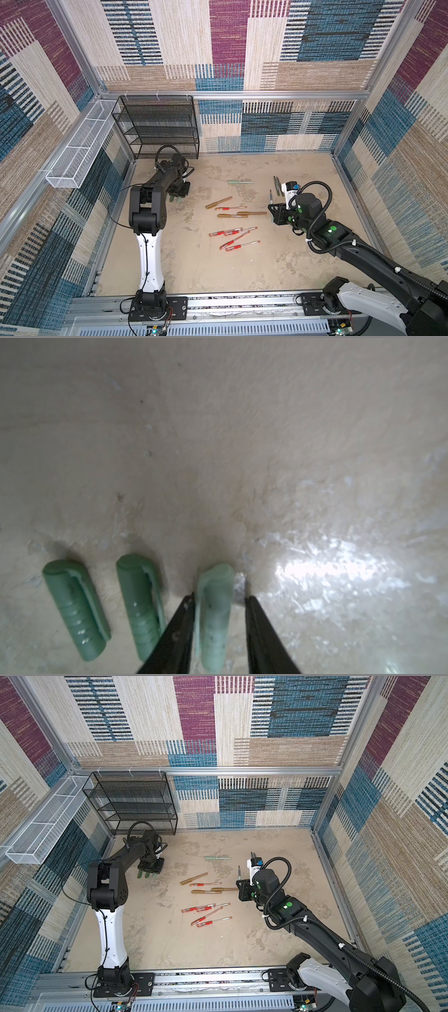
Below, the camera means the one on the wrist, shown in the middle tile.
(1) Can you tell me the distance from the gripper's fingers to the pen cap at column 213, row 617? Answer in a sentence.
Solution: From the end effector fingertips to the pen cap at column 213, row 617 it is 1.0 cm.
